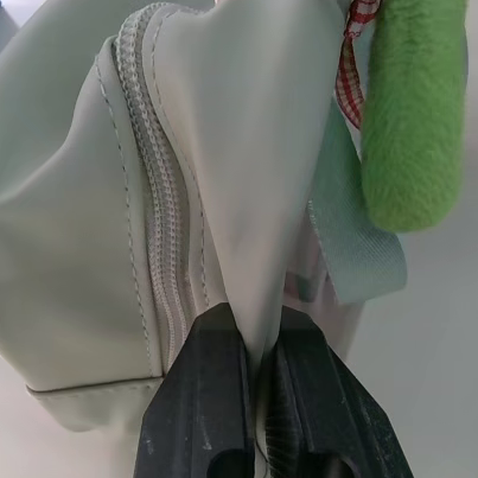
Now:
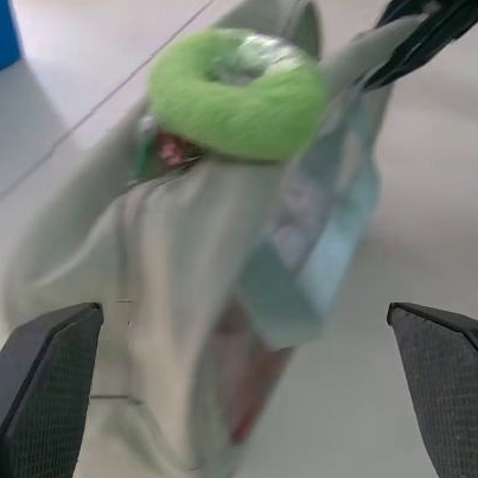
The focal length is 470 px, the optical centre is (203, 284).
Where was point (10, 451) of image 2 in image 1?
on the gripper
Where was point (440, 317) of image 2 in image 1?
on the gripper
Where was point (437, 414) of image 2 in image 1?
on the gripper
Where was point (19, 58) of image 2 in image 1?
out of view
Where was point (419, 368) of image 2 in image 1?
on the gripper
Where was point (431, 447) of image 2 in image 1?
on the gripper
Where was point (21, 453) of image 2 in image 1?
on the gripper
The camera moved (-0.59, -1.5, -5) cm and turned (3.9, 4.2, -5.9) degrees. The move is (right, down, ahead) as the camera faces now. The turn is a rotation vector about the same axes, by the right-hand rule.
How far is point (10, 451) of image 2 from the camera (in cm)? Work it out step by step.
In image 1: it moves with the camera, so can't triangulate
Estimated depth ≈ 5.8 cm
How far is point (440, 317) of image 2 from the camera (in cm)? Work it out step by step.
In image 1: it moves with the camera, so can't triangulate
Estimated depth ≈ 8.8 cm
